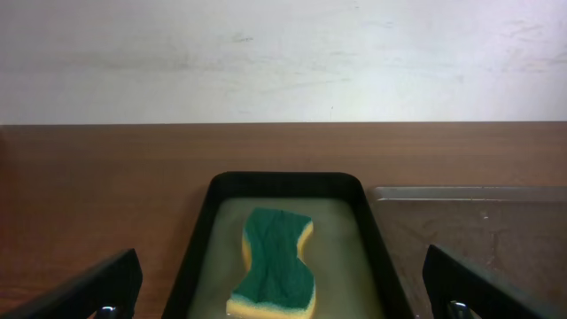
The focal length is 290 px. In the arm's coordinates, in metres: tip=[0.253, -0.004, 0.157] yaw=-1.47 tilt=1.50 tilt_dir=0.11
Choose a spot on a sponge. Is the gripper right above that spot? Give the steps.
Sponge: at (272, 295)
Going straight down, the gripper lands: below the picture
Error right in the picture ≈ -0.007 m
Error up in the picture ≈ 0.083 m
Picture right, in the arm's axes = (cos(yaw), sin(yaw)) = (cos(-1.47), sin(-1.47)) = (0.101, -0.995)
Picture up, in the arm's axes = (-sin(yaw), cos(yaw)) = (0.995, 0.101)
Move = error right × picture right + error up × picture up = -0.007 × (0.101, -0.995) + 0.083 × (0.995, 0.101) = (0.082, 0.015) m
Goal = tip + move = (0.253, -0.004) + (0.082, 0.015) = (0.335, 0.011) m
Distance to move = √(0.082² + 0.015²) = 0.083 m
Lined up (within 0.02 m)? 0.083 ≥ 0.02, so no
